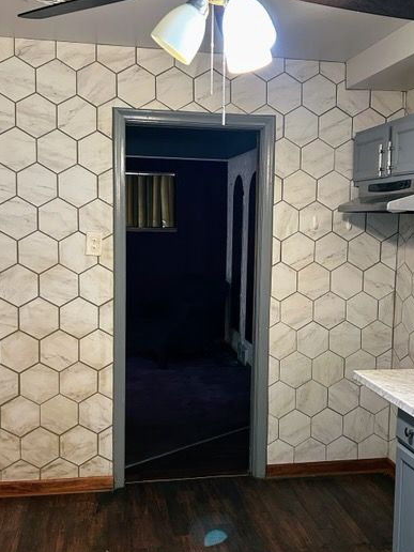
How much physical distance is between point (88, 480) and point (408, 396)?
1.98m

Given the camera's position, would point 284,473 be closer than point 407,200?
No

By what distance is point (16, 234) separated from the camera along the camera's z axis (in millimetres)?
3413

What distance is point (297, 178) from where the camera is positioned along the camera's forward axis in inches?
144

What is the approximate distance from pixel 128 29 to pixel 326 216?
4.91 feet

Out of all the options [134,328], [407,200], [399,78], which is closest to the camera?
[407,200]

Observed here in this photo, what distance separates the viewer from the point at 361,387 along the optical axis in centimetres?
384

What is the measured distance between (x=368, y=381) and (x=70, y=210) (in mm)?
1820

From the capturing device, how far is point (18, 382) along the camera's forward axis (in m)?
3.47

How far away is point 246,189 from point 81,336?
141 inches

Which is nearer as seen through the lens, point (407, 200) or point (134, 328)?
point (407, 200)

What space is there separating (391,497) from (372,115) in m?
2.21

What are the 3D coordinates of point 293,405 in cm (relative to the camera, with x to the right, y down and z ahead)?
(52, 78, 376)

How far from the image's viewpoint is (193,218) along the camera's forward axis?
7.64 m

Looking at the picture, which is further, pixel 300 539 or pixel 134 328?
pixel 134 328

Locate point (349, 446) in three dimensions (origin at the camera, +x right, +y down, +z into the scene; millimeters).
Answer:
(878, 1053, 3850)

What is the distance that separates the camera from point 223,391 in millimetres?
5799

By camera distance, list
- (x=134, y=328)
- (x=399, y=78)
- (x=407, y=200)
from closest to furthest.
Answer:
1. (x=407, y=200)
2. (x=399, y=78)
3. (x=134, y=328)

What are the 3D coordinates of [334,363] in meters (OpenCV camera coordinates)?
(0.77, 0.53, 3.79)

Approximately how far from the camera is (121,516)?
3270 millimetres

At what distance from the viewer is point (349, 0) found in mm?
1635

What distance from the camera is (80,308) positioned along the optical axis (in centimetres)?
350

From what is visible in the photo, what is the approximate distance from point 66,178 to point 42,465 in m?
1.59
